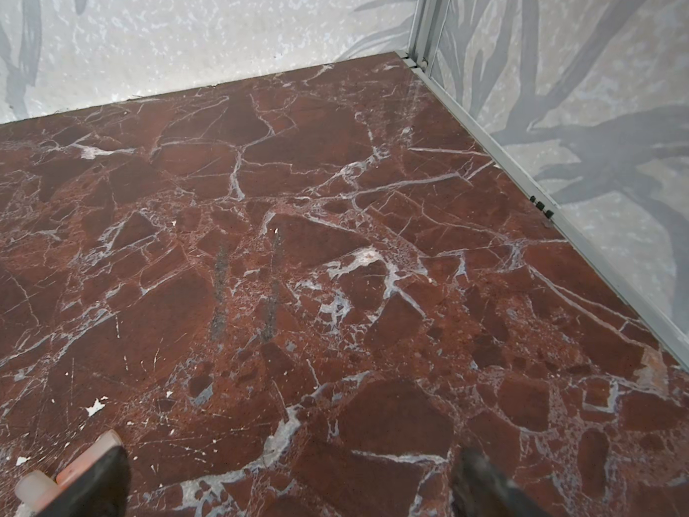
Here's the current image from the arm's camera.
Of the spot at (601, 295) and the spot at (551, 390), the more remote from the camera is the spot at (601, 295).
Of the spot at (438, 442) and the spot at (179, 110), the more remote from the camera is the spot at (179, 110).
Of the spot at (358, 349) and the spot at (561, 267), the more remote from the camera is the spot at (561, 267).
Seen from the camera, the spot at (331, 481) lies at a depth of 20.4 cm.
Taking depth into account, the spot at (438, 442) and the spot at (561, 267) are 18.3 cm apart.
